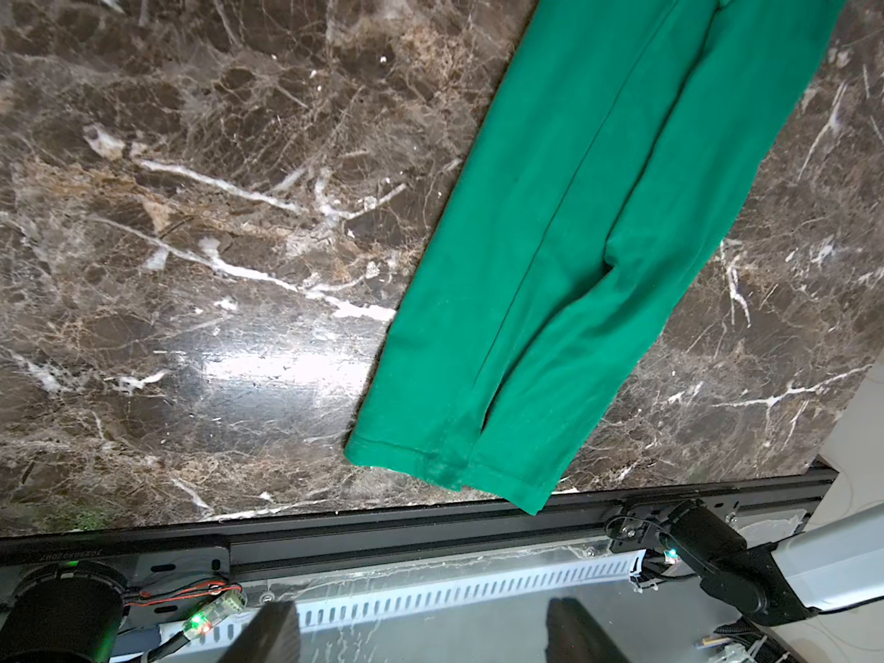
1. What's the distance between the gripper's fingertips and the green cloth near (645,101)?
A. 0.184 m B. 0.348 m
B
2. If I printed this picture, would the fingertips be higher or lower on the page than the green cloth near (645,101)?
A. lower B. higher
A
